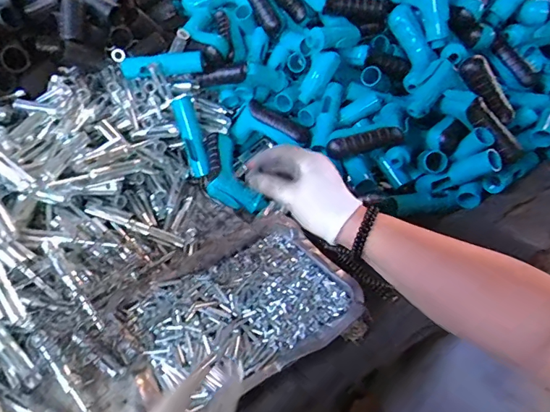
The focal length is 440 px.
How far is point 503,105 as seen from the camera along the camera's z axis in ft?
2.11

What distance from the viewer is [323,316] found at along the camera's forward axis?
0.49m

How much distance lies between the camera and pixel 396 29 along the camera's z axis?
712mm

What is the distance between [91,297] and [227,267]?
15.8cm

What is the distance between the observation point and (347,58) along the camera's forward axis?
2.297ft

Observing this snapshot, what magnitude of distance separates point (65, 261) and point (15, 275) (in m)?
0.06

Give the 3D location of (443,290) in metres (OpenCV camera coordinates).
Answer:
(0.172, 0.087, 0.451)

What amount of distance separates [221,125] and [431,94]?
12.79 inches

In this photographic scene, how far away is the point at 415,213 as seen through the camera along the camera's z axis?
61.0 centimetres

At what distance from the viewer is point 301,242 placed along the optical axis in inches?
22.50

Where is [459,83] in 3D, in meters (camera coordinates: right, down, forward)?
(0.271, -0.180, 0.648)

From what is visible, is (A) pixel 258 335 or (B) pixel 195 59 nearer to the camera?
(A) pixel 258 335

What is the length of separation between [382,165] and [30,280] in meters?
0.49

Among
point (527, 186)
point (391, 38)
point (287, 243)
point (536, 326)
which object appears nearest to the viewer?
point (536, 326)

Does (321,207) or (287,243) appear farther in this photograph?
(287,243)

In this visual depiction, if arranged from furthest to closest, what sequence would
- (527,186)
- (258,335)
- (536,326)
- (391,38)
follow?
(391,38), (527,186), (258,335), (536,326)

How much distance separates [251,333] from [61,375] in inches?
7.62

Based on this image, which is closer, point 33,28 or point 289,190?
point 289,190

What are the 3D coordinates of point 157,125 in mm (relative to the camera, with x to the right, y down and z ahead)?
(-178, -122, 670)

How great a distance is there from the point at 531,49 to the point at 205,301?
719 mm

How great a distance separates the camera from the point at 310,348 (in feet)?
1.50

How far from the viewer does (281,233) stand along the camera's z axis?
0.59m

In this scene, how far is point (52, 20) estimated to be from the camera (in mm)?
664
